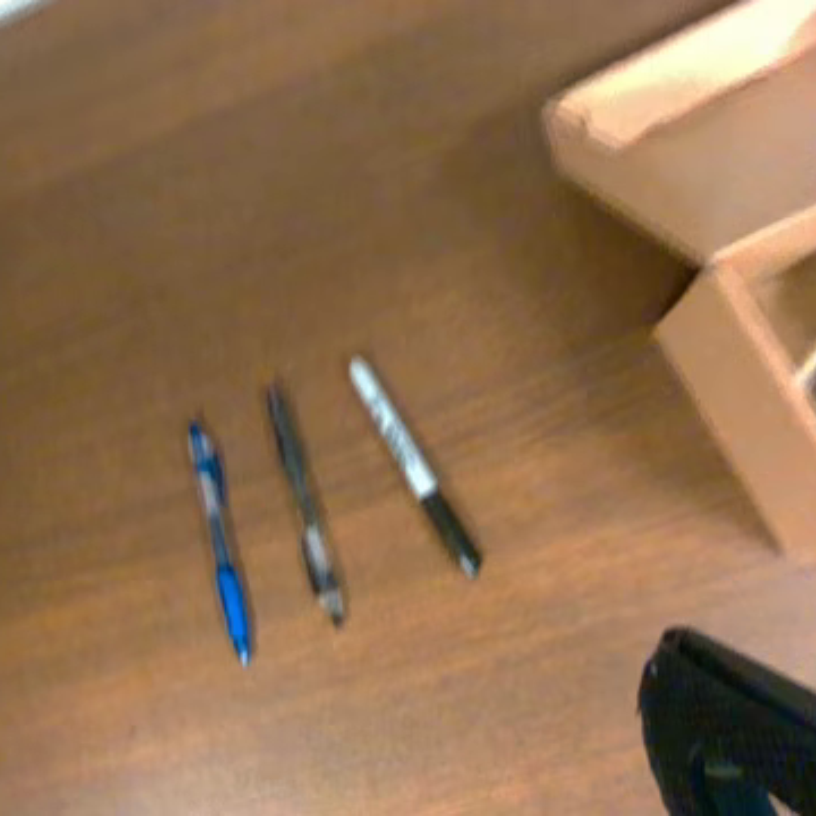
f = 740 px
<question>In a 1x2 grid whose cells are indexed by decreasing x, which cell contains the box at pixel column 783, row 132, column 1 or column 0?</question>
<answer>column 0</answer>
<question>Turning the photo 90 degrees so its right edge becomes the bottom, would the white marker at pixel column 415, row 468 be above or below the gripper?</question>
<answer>below</answer>
